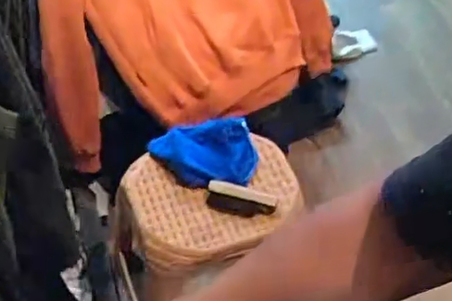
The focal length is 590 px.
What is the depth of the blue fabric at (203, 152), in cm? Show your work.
Edges: (147, 152), (254, 147)
Actual size ≈ 20.0 cm
Apparent size = sqrt((254 - 147)^2 + (152 - 147)^2) = 107 px
Distance from the camera = focal length * actual size / apparent size = 590 * 20.0 / 107 = 110.3 cm
